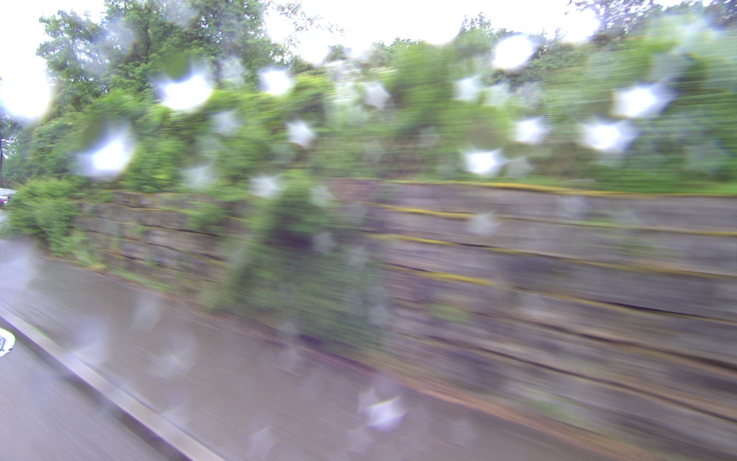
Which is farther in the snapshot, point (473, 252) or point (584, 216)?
point (473, 252)

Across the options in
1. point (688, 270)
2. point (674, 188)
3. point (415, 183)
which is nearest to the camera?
point (688, 270)

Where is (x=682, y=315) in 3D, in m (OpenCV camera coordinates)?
(2.62, 0.60, 3.17)

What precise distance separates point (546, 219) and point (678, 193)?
1.20 m

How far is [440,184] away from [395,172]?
84 centimetres

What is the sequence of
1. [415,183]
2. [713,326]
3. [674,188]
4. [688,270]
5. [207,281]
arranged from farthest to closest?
[207,281]
[415,183]
[674,188]
[688,270]
[713,326]

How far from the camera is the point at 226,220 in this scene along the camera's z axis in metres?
6.46

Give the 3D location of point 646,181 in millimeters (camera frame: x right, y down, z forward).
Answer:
(2722, -565, 3727)

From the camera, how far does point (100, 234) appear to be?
9082 mm

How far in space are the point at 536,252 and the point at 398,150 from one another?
2611 millimetres

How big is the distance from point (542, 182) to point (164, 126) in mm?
9518

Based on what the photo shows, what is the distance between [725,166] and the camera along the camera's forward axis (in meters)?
3.51

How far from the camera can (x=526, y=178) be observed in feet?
14.9

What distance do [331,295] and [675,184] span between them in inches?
154

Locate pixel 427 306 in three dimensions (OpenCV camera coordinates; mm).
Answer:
(665, 731, 4393)

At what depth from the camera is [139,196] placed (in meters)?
8.71

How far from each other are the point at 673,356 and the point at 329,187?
4367 millimetres

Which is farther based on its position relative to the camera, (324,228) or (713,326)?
(324,228)

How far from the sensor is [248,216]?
20.7 feet

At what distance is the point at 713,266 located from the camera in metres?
3.18

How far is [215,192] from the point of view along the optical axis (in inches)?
296

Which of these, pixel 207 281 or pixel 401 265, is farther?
pixel 207 281

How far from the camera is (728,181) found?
358cm
